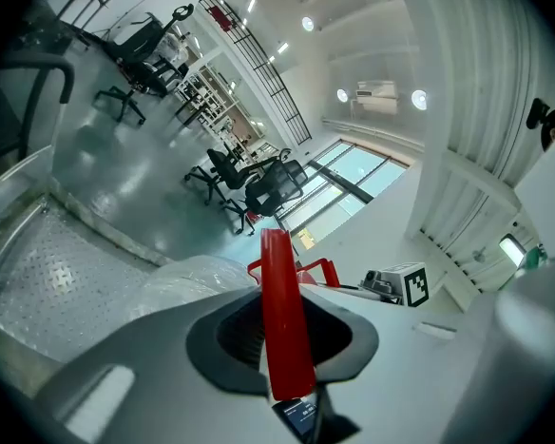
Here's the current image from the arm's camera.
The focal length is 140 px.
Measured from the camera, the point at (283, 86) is 4.359 m away.
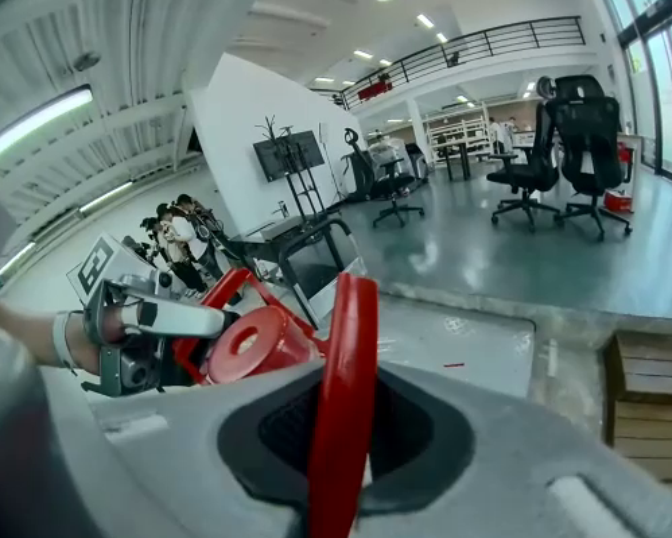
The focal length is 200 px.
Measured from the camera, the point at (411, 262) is 1.512 m away.
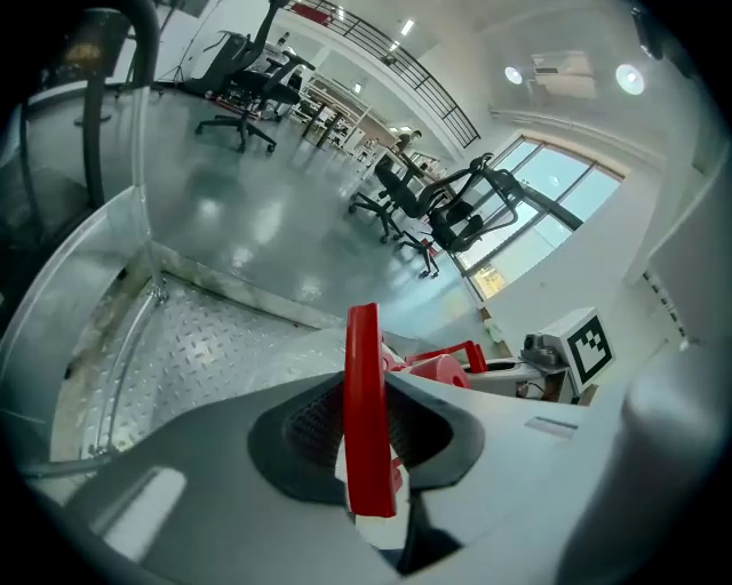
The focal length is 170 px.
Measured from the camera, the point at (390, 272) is 1.176 m away.
